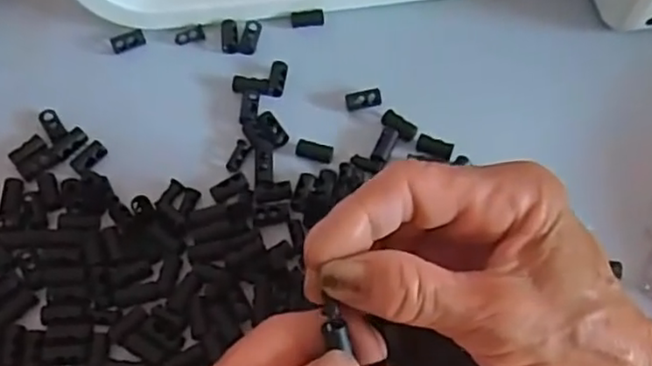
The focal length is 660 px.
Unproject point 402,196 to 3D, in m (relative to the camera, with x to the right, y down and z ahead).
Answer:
(0.025, 0.004, 0.216)

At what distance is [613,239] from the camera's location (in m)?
0.307

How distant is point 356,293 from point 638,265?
0.525ft

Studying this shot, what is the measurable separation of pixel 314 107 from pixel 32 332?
170 millimetres

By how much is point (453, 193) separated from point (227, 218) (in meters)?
0.127

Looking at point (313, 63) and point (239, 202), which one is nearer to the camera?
point (239, 202)

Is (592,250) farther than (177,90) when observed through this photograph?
No

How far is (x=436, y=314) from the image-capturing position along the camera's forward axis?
20.1cm

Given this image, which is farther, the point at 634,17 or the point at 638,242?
the point at 634,17

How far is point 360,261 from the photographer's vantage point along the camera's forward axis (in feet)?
0.682

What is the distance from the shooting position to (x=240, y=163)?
1.069 ft

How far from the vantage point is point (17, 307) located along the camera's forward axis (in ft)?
0.938

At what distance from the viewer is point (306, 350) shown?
0.721 ft

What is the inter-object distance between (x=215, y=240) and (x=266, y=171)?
1.70 inches

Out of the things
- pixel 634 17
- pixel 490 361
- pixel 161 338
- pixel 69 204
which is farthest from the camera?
pixel 634 17

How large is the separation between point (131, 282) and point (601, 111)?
247 mm

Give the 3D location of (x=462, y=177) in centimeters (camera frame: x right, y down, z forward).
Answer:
(4.5, -0.2, 21.7)

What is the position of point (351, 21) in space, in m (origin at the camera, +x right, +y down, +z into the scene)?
(0.014, -0.089, 0.368)

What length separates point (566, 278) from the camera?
20.8 centimetres

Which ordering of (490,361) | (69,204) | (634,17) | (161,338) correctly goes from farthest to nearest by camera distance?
(634,17) → (69,204) → (161,338) → (490,361)

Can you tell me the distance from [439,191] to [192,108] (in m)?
0.172

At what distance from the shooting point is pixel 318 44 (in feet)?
1.193

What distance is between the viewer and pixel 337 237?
0.693ft
